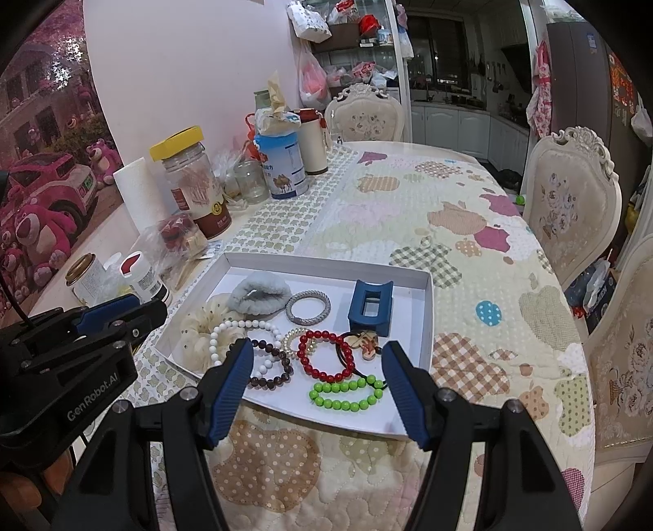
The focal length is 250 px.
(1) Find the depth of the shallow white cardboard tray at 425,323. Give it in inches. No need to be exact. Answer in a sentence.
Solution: The depth is 11in.
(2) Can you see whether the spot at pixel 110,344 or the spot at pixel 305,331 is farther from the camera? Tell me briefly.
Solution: Farther: the spot at pixel 305,331
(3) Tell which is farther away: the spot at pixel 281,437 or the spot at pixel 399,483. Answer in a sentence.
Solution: The spot at pixel 281,437 sits farther back.
